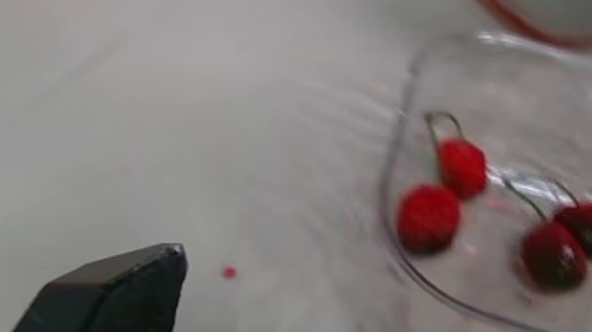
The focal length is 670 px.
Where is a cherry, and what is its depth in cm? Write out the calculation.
Position in the image: (431, 212)
Edge pixels: (428, 185), (428, 254)
Size in pixels = 254 − 185 = 69 px
Actual size ≈ 3.0 cm
Distance = focal length × actual size / size in pixels = 670 × 3.0 / 69 = 29.1 cm
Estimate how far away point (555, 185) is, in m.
0.34
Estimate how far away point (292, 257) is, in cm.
27.8
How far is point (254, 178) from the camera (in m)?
0.30
